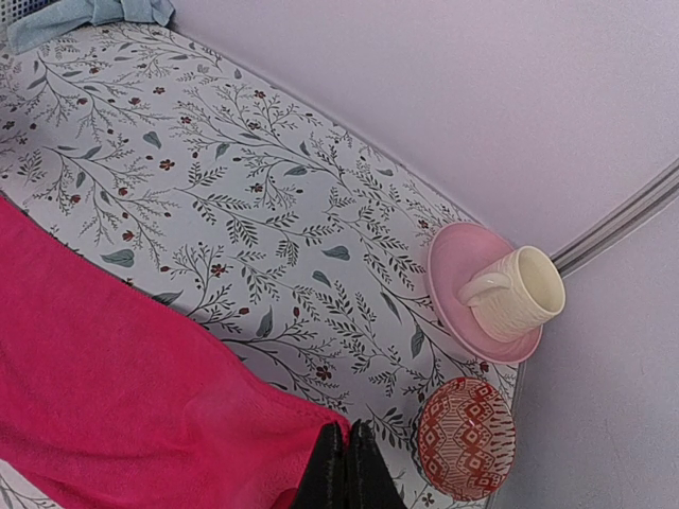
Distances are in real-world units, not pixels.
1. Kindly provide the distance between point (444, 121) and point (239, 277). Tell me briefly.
Roughly 34.3 cm.
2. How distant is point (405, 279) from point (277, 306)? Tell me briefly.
Roughly 15.8 cm in a straight line.
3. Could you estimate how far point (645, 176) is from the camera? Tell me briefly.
About 37.0 cm from the camera.
